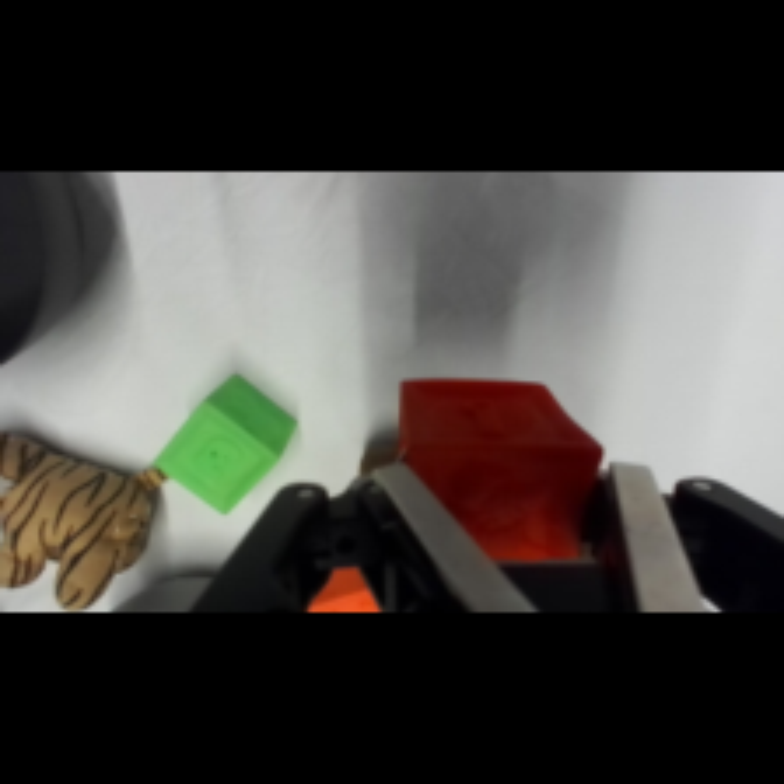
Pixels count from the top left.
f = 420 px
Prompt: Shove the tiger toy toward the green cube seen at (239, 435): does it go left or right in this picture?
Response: right

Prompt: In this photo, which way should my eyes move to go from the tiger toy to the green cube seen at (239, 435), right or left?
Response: right

